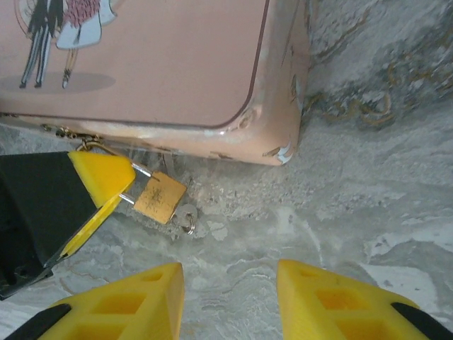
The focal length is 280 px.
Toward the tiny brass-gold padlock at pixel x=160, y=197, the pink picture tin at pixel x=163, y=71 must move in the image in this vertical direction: down.
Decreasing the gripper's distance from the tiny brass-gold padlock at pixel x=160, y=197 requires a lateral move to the left.
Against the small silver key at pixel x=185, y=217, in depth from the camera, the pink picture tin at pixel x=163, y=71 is closer.
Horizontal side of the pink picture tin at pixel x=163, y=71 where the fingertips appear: right
